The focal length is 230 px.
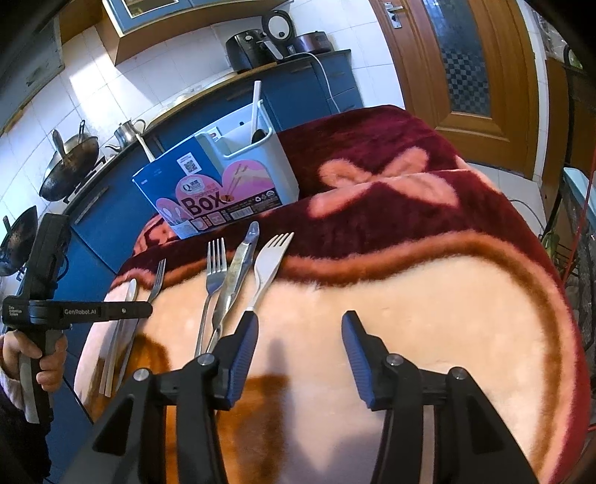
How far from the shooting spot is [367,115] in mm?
365

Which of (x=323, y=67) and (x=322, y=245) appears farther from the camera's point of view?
(x=323, y=67)

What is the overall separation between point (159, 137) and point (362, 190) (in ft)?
2.22

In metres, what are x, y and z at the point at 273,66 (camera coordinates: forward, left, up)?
(0.700, 0.106, 0.803)

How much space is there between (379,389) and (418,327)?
0.06 meters

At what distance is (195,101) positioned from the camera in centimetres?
56.2

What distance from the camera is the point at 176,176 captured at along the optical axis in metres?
0.21

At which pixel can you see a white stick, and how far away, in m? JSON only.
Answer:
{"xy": [255, 108], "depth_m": 0.208}

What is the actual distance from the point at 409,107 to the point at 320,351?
147.6 centimetres

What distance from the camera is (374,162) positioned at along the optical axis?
25.2cm

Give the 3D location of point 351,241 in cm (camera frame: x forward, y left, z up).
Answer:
(17.2, -4.1, 1.3)

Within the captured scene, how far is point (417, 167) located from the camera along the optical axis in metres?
0.23

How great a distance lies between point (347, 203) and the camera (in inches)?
7.95

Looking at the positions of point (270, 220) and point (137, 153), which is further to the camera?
point (137, 153)

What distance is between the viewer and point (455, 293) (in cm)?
11.2

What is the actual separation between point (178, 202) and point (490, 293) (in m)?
0.31

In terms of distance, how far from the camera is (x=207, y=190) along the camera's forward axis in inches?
8.93

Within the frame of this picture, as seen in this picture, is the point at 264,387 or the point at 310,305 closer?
the point at 264,387
